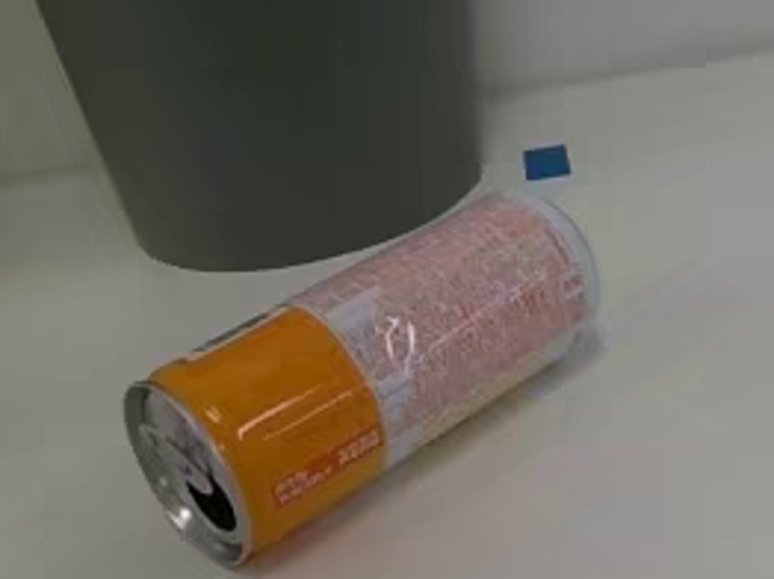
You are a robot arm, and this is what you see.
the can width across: 5.1 cm
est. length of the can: 13.8 cm
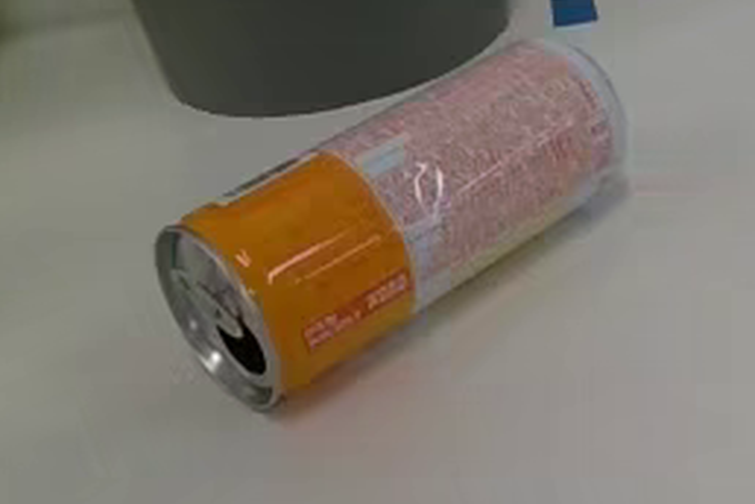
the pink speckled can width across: 5.2 cm
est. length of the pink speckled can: 13.7 cm
